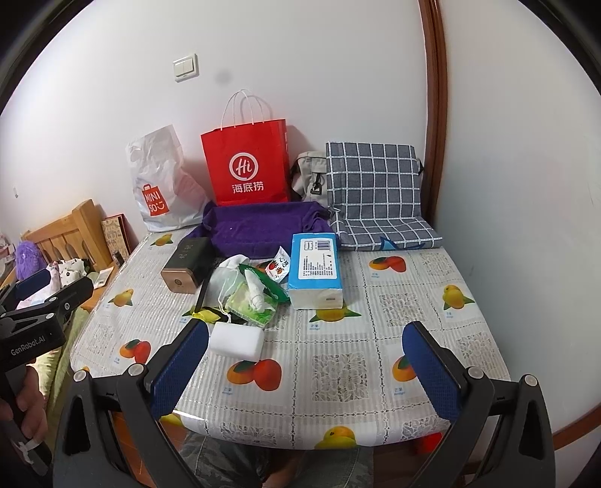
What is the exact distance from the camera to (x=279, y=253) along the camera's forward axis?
0.49 metres

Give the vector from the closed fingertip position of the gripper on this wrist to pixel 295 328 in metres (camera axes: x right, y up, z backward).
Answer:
(-0.018, -0.084, -0.239)

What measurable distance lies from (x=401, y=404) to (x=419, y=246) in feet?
1.22

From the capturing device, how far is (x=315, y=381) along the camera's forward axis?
29.4 cm

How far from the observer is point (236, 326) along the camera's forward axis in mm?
340

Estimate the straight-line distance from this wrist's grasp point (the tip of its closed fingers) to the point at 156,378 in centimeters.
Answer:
8.8

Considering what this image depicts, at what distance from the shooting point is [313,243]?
455 millimetres

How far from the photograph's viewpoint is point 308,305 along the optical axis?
39.3cm

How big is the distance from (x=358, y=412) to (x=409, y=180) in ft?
1.90

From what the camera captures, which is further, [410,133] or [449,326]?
[410,133]

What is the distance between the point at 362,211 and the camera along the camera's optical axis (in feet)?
1.98

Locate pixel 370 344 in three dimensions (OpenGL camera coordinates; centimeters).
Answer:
(10.2, -14.0, -33.5)

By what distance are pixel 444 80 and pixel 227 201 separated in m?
0.81

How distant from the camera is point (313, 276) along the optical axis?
1.264 feet

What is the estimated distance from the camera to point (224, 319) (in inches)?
14.37

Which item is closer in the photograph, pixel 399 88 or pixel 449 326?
pixel 449 326

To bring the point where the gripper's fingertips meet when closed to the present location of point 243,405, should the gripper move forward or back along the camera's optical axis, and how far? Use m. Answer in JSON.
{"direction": "forward", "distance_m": 0.137}

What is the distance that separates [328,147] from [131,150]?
561mm

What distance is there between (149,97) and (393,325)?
993 millimetres

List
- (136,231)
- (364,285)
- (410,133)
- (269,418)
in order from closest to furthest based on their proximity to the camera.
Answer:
(269,418), (364,285), (410,133), (136,231)

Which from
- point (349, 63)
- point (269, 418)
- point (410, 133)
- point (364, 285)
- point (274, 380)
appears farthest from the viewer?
point (410, 133)

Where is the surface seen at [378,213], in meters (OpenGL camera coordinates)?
(0.202, 0.117, -0.607)

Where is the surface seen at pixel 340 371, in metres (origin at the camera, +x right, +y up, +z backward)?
(0.052, -0.168, -0.304)

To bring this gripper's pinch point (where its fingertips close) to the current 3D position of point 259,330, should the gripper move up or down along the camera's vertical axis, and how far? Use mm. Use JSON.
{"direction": "down", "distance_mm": 79}

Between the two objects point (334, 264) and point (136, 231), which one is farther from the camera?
point (136, 231)

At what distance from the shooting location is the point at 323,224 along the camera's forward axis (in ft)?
1.82

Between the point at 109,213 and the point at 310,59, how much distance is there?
107.0 cm
